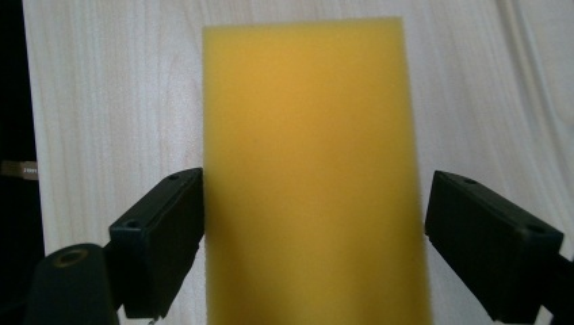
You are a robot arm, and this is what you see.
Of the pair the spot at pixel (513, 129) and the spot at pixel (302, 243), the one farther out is the spot at pixel (513, 129).
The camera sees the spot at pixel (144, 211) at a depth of 6.8 centimetres.
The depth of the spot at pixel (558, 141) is 12.8 centimetres.
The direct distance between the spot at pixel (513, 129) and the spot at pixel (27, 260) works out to 31.6 centimetres.
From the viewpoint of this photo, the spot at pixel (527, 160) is 12.7 centimetres away.
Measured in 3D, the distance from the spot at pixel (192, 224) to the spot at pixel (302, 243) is 3.0 centimetres.
